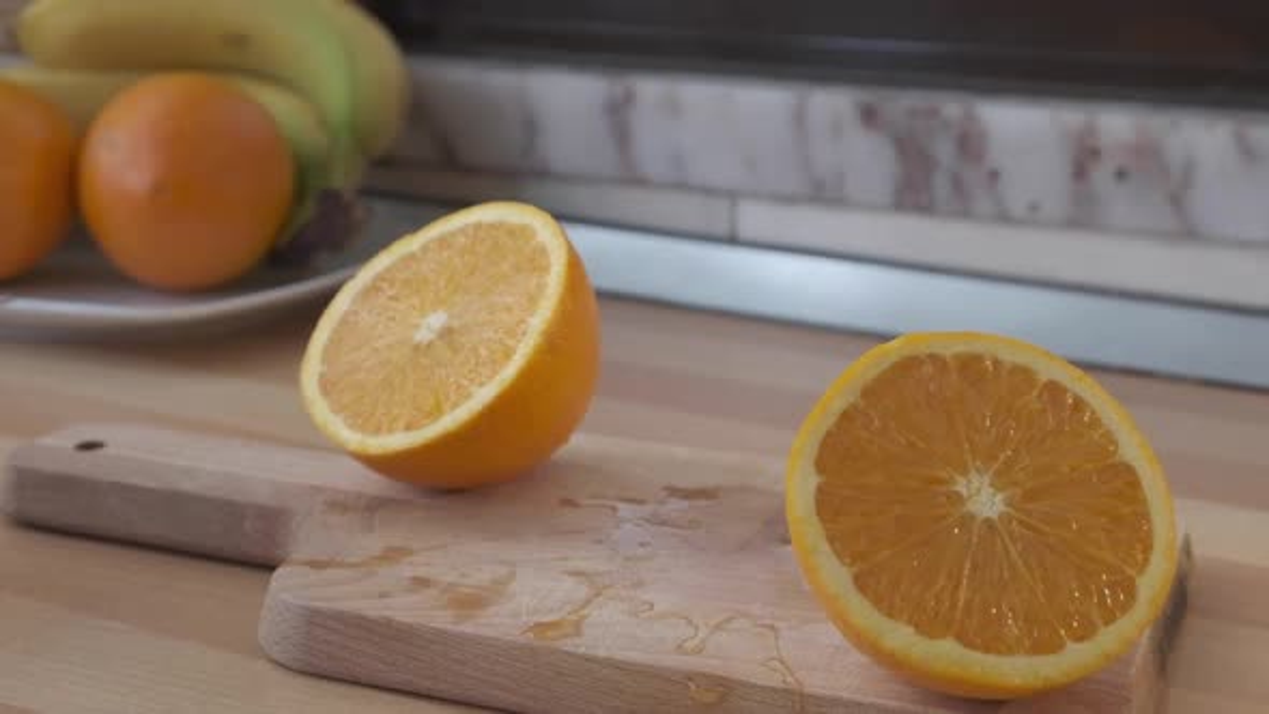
> Hey, how wide's the whole orange at (186, 181)? Roughly is fine.
3 inches
> Tell me the distance from the viewpoint to the whole orange at (186, 181). Roughly is fine.
32 inches
